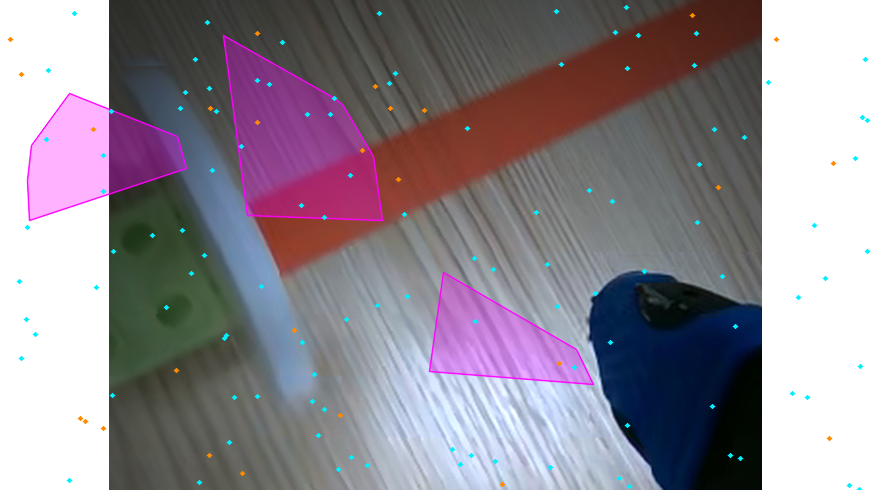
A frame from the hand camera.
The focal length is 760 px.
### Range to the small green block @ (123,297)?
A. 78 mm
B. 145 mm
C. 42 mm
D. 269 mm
B.

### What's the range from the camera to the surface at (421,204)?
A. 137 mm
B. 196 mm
B.

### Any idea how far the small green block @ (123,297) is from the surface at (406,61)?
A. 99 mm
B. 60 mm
A.

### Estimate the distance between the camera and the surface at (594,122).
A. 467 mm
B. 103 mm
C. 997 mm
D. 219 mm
D.

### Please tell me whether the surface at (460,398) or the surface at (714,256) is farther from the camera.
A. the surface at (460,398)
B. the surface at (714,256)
B.

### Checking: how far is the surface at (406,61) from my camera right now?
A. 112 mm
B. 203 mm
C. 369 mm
B.

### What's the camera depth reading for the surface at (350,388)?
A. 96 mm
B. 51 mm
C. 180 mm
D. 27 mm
C.

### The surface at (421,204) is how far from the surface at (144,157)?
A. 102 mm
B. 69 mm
B.

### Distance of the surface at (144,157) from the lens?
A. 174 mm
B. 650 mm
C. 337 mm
A.

